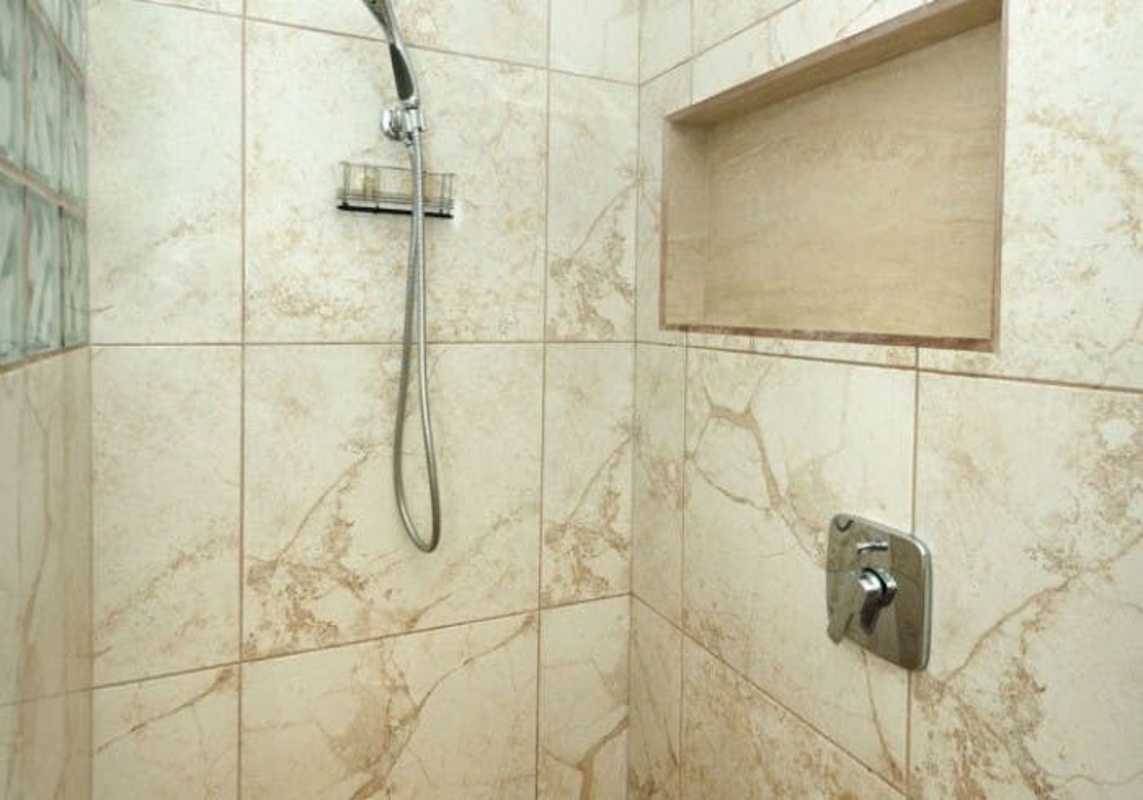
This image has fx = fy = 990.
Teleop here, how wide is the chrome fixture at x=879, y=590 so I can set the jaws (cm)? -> Just about 13.5 cm.
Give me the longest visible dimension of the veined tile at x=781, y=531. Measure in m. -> Roughly 0.526 m.
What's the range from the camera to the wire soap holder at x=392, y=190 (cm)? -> The depth is 151.4 cm.
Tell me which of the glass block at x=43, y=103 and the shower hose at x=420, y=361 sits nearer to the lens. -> The glass block sits closer.
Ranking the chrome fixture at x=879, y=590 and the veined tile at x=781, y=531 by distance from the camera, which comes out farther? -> The veined tile, it's more distant.
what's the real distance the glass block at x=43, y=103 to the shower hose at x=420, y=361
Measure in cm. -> Roughly 60.0 cm.
